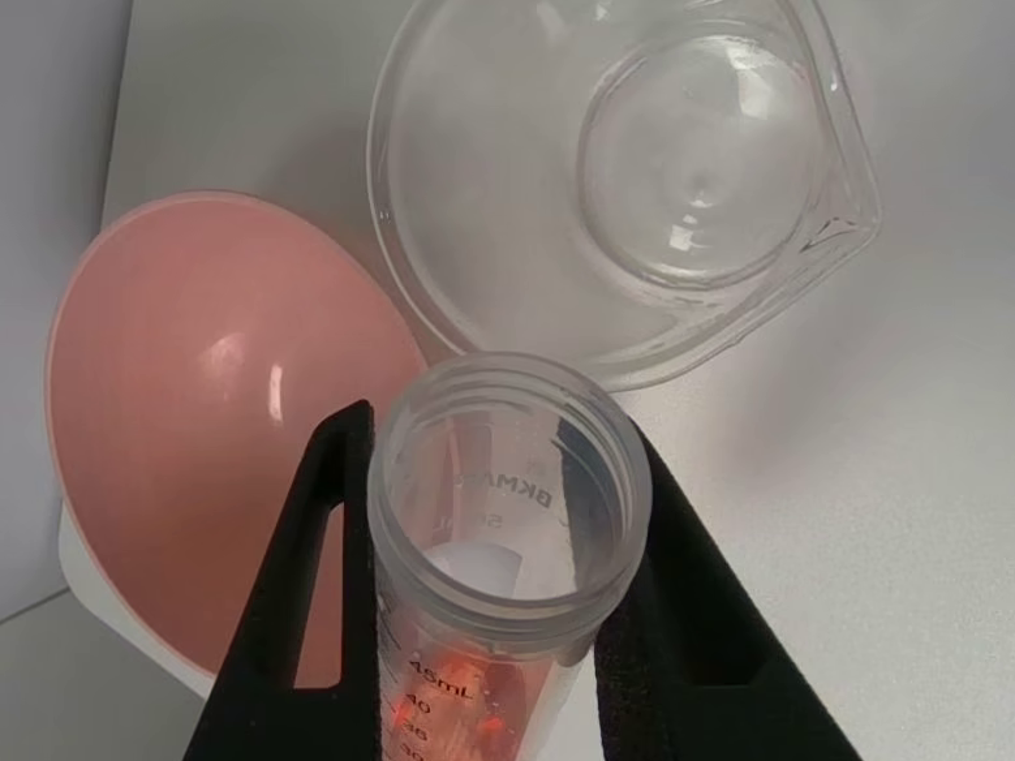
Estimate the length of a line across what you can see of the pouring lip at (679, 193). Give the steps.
Actual size ≈ 14.7 cm
Edge pixels: (369, 193), (873, 193)
Apparent size = 873 - 369 = 504 px
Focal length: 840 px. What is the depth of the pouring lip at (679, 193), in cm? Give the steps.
Distance from the camera = focal length · actual size / apparent size = 840 · 14.7 / 504 = 24.5 cm
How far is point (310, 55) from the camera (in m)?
0.275
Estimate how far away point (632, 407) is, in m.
0.258
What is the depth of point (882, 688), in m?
0.244
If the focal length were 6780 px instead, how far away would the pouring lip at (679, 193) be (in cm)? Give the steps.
Distance from the camera = focal length · actual size / apparent size = 6780 · 14.7 / 504 = 197.8 cm
